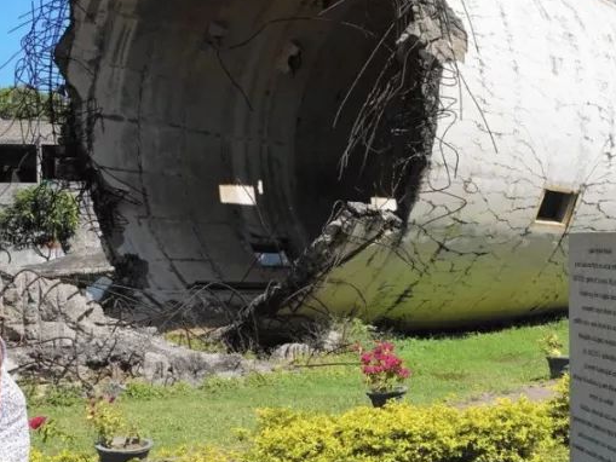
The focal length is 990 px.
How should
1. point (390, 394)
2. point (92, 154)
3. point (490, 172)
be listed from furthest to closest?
point (92, 154) → point (490, 172) → point (390, 394)

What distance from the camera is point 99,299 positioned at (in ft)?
44.4

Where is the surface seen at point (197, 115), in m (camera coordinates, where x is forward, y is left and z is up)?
(14.37, 1.56, 1.64)

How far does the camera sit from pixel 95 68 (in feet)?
43.6

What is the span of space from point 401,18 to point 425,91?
0.91 m

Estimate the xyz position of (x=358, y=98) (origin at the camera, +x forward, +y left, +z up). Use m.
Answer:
(15.78, -0.81, 2.09)

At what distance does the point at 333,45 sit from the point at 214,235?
11.6ft

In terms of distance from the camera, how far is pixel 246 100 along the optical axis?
14914 millimetres

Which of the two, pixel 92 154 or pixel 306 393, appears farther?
pixel 92 154

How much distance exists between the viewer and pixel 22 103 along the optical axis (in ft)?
44.7

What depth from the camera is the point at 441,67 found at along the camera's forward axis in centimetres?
960

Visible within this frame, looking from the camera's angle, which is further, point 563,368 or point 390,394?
point 563,368

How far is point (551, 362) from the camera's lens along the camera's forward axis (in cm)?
1022

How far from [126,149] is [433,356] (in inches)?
204

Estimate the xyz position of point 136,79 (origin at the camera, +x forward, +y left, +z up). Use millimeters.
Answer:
(13537, 2281, 2021)

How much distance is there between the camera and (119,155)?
13.5 metres

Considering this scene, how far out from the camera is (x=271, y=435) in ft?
21.0

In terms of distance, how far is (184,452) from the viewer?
758 cm

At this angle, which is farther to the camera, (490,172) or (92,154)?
(92,154)

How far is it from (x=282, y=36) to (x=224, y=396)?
668cm

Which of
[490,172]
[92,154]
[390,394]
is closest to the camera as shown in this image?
[390,394]

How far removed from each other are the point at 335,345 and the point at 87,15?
542 cm

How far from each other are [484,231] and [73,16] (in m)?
6.10
